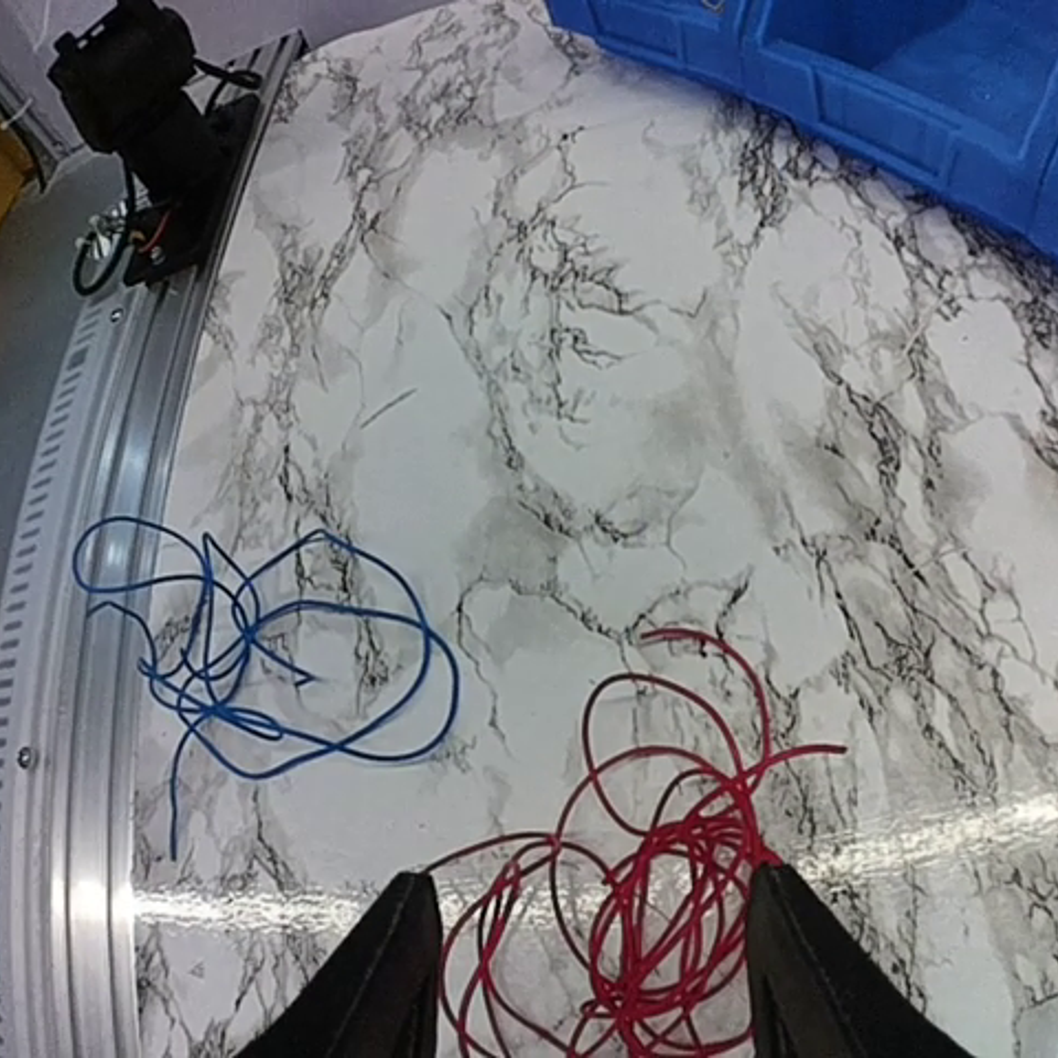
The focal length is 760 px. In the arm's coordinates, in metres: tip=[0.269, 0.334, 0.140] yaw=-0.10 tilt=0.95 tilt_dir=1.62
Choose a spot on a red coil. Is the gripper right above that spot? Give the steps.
Red coil: pixel (653, 964)
Spot straight below the gripper: (680, 897)
Offset right in the picture ≈ -0.009 m
Offset up in the picture ≈ -0.021 m
Picture right, in the arm's axes = (cos(yaw), sin(yaw)) = (cos(-0.10), sin(-0.10)) = (0.995, -0.100)
Picture up, in the arm's axes = (-sin(yaw), cos(yaw)) = (0.100, 0.995)
Move = offset right × picture right + offset up × picture up = -0.009 × (0.995, -0.100) + (-0.021) × (0.100, 0.995) = (-0.011, -0.020) m
Goal = tip + move = (0.269, 0.334) + (-0.011, -0.020) = (0.258, 0.314) m
Length of the move = √((-0.011)² + (-0.020)²) = 0.023 m
Lined up (within 0.02 m)? 0.023 ≥ 0.02, so no
